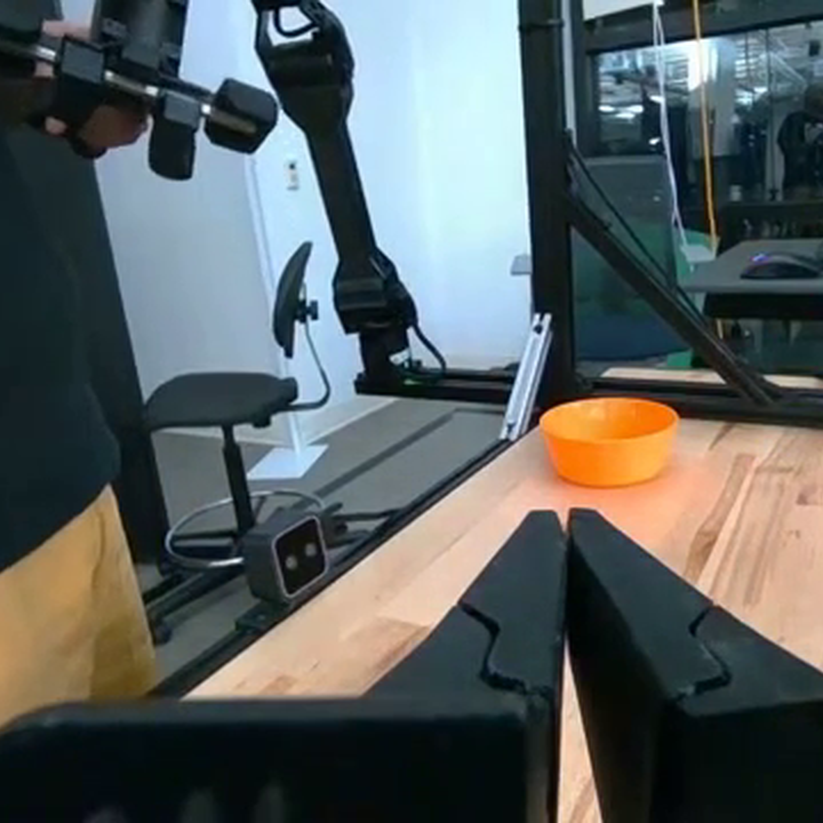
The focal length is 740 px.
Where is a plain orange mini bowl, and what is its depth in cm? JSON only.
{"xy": [604, 444], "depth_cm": 60.9}
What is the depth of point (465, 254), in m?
3.223
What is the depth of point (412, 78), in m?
3.074
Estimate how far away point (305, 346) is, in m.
2.369
